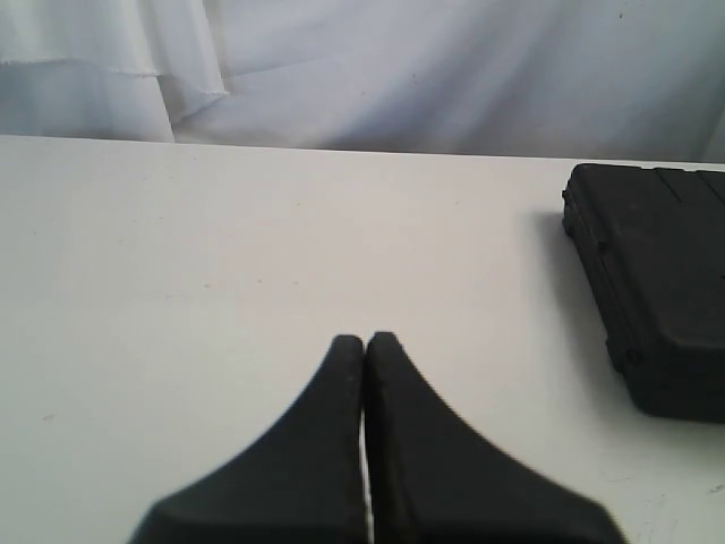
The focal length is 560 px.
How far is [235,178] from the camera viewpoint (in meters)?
0.615

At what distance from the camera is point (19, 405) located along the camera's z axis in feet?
1.143

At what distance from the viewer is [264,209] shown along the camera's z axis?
1.828 feet

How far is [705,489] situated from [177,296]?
1.209 feet

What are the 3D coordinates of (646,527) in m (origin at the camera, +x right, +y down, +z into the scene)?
(0.145, 0.143, 0.286)

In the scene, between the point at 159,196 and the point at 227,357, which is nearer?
the point at 227,357

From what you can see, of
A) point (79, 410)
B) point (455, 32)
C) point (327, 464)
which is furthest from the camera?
point (455, 32)

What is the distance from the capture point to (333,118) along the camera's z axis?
81.2cm

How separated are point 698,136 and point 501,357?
1.954 ft

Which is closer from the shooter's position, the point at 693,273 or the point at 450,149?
the point at 693,273

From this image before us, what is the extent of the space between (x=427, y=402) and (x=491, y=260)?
1.349 feet

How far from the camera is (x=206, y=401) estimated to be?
13.84 inches

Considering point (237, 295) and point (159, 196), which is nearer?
point (237, 295)

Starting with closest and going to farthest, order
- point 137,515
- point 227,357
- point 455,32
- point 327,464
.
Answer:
point 327,464 < point 137,515 < point 227,357 < point 455,32

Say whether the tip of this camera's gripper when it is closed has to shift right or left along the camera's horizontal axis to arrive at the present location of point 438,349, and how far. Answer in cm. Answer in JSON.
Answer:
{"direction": "right", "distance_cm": 5.4}

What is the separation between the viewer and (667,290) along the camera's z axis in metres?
0.353

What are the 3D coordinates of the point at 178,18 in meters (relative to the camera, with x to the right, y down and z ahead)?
(-0.239, -0.299, 0.738)

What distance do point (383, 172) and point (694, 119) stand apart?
468 millimetres

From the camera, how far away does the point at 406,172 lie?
63.0cm

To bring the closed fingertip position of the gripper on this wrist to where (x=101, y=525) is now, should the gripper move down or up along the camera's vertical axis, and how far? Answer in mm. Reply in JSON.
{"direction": "down", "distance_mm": 109}

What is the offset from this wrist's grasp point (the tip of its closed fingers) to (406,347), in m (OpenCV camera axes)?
(0.031, 0.039, 0.273)

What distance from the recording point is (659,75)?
0.751m

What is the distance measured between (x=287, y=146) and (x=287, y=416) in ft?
2.586

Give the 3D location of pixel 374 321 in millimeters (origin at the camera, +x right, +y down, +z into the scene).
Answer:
(10, 56, 415)

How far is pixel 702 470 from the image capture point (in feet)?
1.030

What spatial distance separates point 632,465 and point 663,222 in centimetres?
19.2

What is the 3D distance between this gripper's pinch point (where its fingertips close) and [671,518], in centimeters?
25.7
